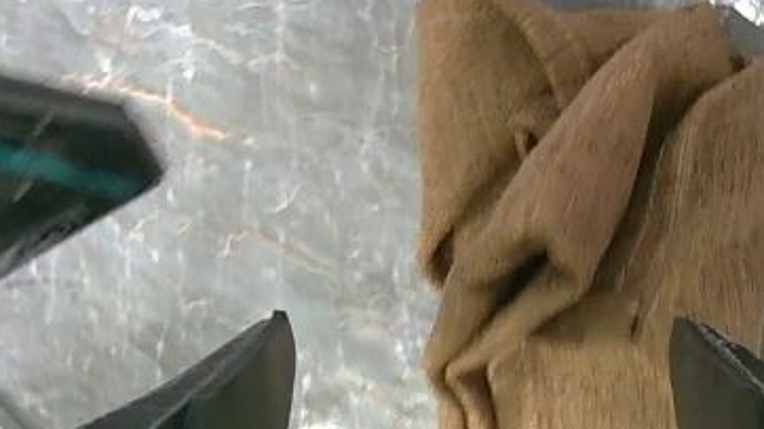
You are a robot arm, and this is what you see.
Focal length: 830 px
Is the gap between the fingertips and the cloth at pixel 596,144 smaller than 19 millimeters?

Nope.

